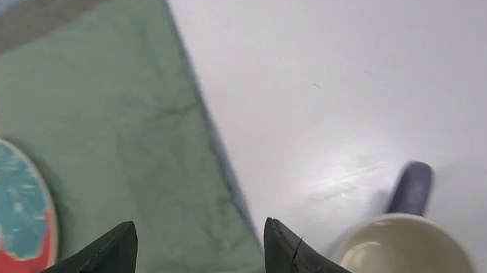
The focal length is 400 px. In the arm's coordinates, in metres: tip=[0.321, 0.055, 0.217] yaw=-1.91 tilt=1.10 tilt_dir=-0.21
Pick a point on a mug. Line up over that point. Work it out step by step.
Mug: at (399, 251)
Going straight down, the gripper lands at: (265, 248)
Offset right in the picture ~ 0.102 m
Offset up in the picture ~ -0.006 m
Picture right, in the arm's axes = (cos(yaw), sin(yaw)) = (cos(-1.91), sin(-1.91)) = (-0.333, -0.943)
Picture up, in the arm's axes = (-sin(yaw), cos(yaw)) = (0.943, -0.333)
Move = offset right * picture right + offset up * picture up = 0.102 * (-0.333, -0.943) + (-0.006) * (0.943, -0.333) = (-0.040, -0.094) m
New position = tip + move = (0.321, 0.055) + (-0.040, -0.094) = (0.281, -0.039) m
Distance to move = sqrt((-0.040)**2 + (-0.094)**2) = 0.102 m
Lined up to begin with (within 0.02 m)? 0.102 >= 0.02, so no
